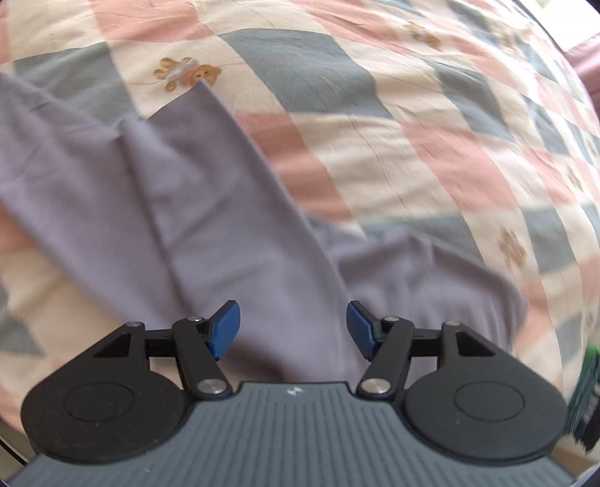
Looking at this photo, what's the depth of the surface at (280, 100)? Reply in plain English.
The distance between the lens and the surface at (280, 100) is 9.9 inches.

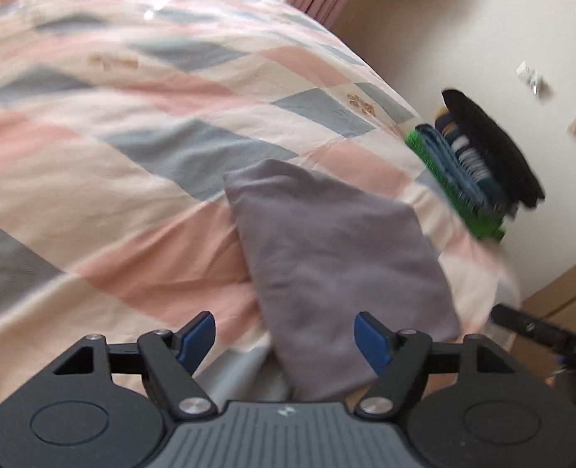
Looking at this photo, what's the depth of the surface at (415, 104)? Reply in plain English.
The distance between the lens and the surface at (415, 104) is 63.3 inches.

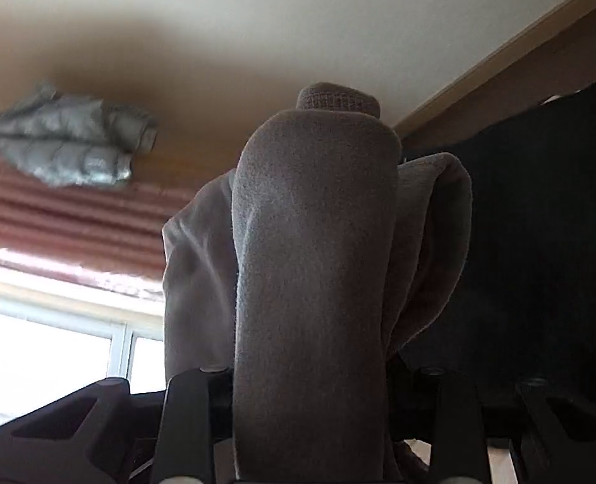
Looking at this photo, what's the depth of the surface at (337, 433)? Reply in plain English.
The distance between the lens and the surface at (337, 433) is 3.3 inches.

